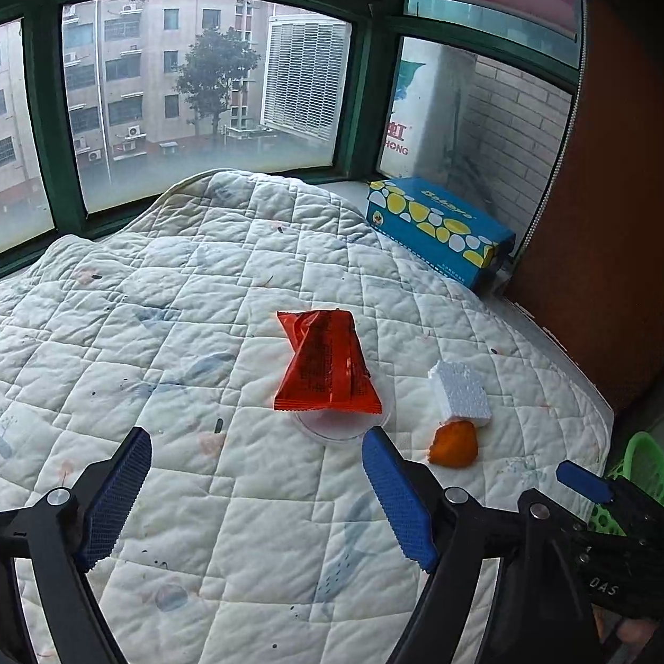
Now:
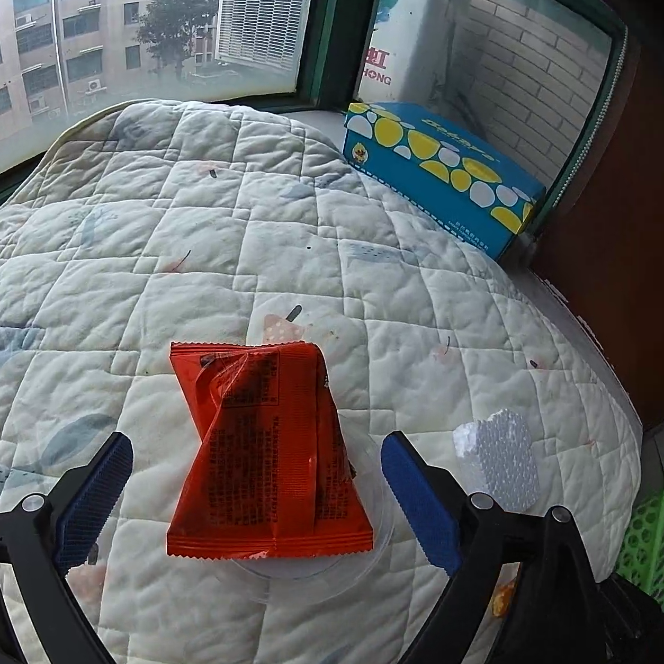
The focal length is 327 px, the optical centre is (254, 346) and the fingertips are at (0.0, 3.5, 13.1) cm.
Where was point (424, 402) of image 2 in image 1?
[411, 360]
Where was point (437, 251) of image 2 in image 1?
[425, 283]
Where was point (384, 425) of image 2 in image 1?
[387, 369]
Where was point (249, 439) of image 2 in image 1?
[319, 347]
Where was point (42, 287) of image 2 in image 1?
[174, 287]
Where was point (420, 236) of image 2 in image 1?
[415, 274]
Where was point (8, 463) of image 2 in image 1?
[156, 381]
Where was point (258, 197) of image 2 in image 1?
[310, 247]
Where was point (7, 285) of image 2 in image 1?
[146, 283]
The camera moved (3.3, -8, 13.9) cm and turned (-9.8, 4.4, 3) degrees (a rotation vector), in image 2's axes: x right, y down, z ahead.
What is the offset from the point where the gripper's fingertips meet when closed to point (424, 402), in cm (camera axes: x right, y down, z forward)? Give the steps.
Same point in image 1: (411, 360)
Lens distortion: large, but it has little effect on this depth
With the camera's turn undone = (411, 360) rotated by (9.8, -4.4, -3) degrees = (381, 297)
Parallax in y = 297 - 402 = -105 px
Pixels from centre = 297 - 346 = -49 px
Depth = (focal length · move down - pixels from centre · move ahead) / parallax = (327 · (-8) - (-49) · 13.9) / (-105) = (-2616 - (-681.1)) / (-105) = -1934.9 / (-105) = 18.4 cm
Right of the camera ≈ 10.7 cm
Down from the camera ≈ 3.5 cm
From the fingertips = (right, down, depth) - fingertips = (10.7, 3.5, 18.4) - (0.0, 3.5, 13.1) = (10.7, 0.0, 5.3) cm
Would closing now pinch that exact spot? no
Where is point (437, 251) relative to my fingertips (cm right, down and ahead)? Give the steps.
Same point in image 1: (425, 283)
Lens distortion: too large to triangulate
Depth by eye ≈ 25.2 cm
Right of the camera ≈ 16.4 cm
Down from the camera ≈ -8.6 cm
From the fingertips = (right, down, depth) - fingertips = (16.4, -8.6, 25.2) - (0.0, 3.5, 13.1) = (16.4, -12.1, 12.1) cm
Would closing now pinch that exact spot? no
